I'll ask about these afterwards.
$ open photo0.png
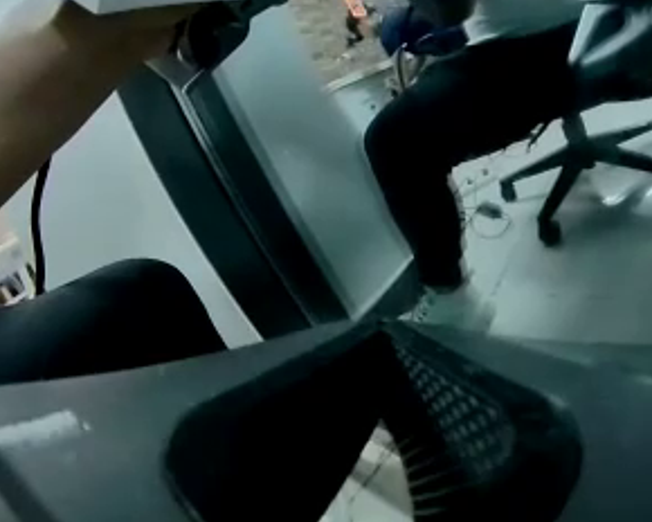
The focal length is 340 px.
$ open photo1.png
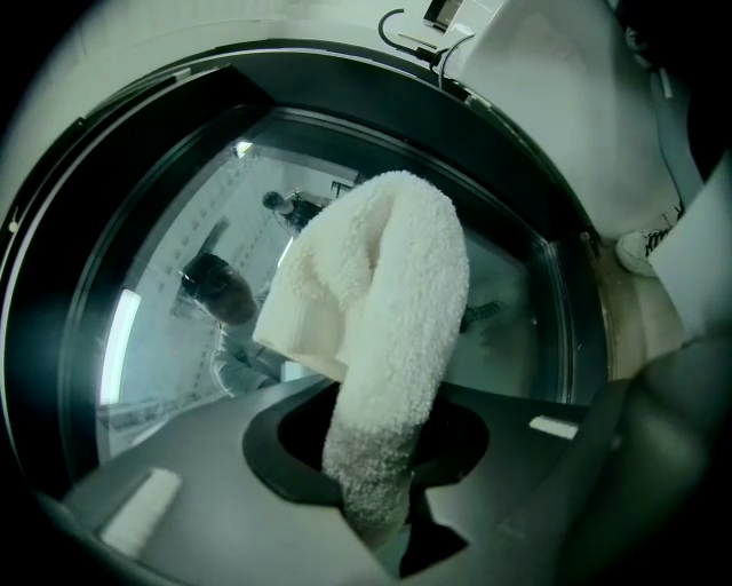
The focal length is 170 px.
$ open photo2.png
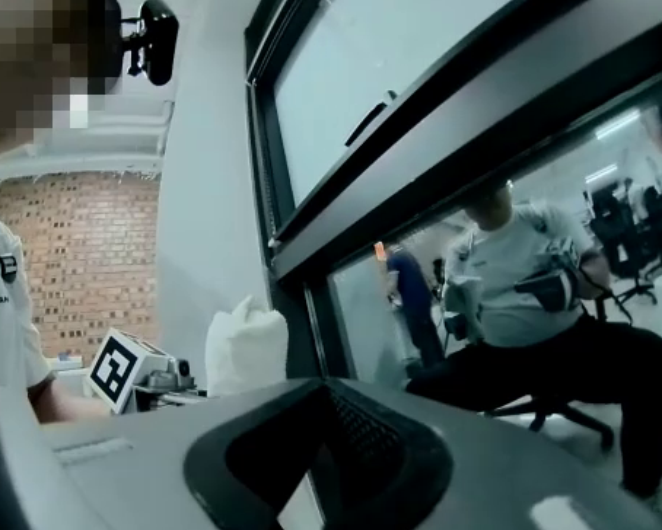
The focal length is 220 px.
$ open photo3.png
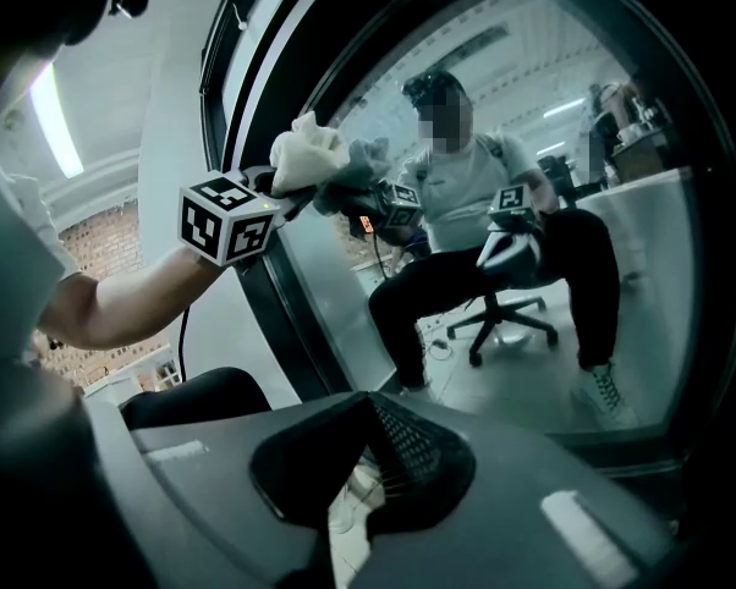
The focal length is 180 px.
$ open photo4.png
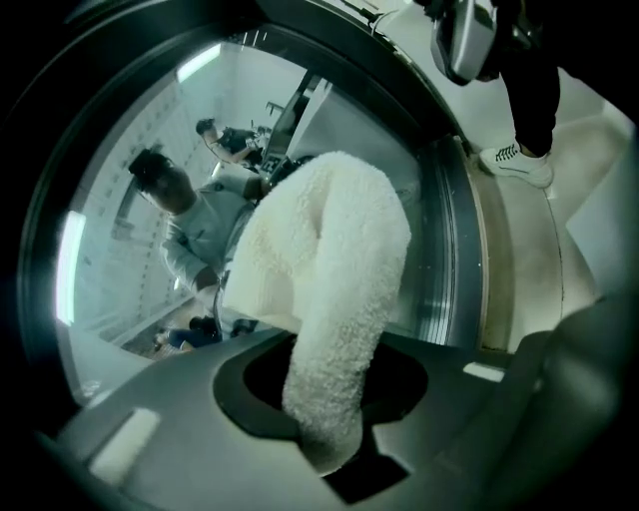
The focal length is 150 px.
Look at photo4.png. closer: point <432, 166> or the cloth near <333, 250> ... cloth near <333, 250>
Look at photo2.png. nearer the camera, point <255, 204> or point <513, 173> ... point <513, 173>
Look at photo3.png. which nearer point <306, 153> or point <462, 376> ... point <306, 153>
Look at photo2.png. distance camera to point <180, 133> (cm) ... 56.0
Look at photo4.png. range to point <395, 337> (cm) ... 6.3
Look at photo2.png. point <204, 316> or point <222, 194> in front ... point <204, 316>
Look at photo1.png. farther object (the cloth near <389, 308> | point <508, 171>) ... point <508, 171>
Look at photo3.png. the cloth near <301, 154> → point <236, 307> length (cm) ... 51.8
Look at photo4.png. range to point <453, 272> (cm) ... 30.8
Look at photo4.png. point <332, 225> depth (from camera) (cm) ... 5.9
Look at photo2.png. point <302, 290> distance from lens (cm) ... 62.0
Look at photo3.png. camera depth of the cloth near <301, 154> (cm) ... 17.5
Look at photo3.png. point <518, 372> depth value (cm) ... 57.6
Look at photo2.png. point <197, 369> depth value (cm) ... 41.4
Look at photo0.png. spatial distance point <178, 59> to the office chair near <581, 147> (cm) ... 97.2
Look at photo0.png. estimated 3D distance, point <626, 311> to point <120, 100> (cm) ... 103.8
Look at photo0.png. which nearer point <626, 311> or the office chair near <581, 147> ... point <626, 311>
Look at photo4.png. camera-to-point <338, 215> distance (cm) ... 5.9
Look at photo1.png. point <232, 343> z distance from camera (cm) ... 51.2
